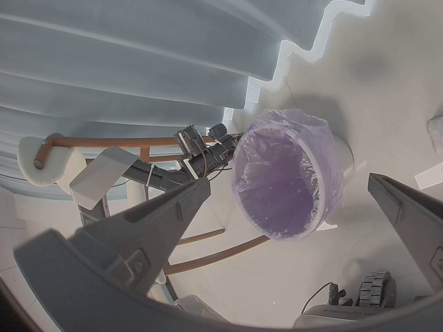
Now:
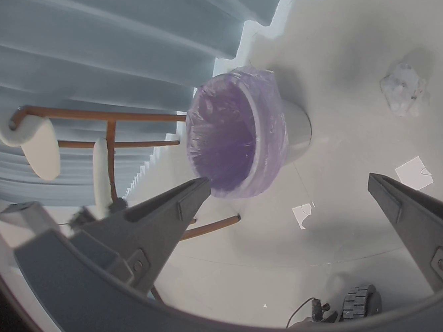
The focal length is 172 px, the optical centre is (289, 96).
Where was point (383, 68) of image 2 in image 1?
[430, 108]
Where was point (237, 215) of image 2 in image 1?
hidden
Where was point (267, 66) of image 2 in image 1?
[306, 92]
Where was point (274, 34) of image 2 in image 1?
[315, 58]
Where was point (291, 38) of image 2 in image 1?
[334, 64]
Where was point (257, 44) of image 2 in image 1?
[295, 67]
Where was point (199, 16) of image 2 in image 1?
[236, 40]
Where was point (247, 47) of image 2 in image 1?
[284, 68]
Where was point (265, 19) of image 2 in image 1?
[306, 43]
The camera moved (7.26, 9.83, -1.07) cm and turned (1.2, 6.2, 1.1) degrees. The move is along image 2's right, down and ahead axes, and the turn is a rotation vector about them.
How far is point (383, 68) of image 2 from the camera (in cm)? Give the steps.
In image 1: (430, 108)
Lens distortion: too large to triangulate
Estimated depth ≈ 38.7 cm
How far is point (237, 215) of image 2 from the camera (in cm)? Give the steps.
In image 1: hidden, so can't triangulate
Estimated depth ≈ 55.6 cm
